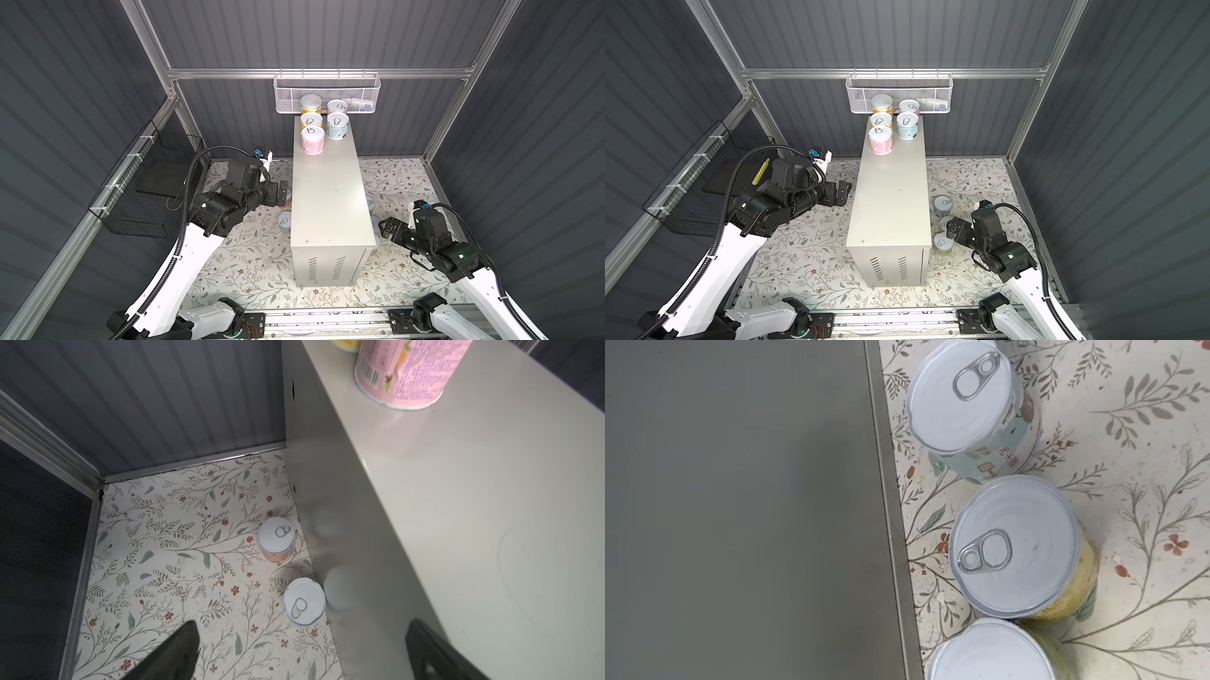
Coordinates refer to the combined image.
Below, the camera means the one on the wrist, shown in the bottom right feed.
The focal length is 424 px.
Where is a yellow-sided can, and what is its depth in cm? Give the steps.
Pixel: (1015, 545)
Edge pixels: (1022, 475), (1022, 618)
Apparent span = 618 − 475 = 143 px
Real span ≈ 7.4 cm
Distance = focal length × real span ÷ apparent span = 424 × 7.4 ÷ 143 = 21.9 cm
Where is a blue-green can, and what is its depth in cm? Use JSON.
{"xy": [963, 397], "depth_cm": 26.7}
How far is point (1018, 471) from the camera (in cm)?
30.7
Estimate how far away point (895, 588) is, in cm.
31.6
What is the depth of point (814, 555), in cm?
25.1
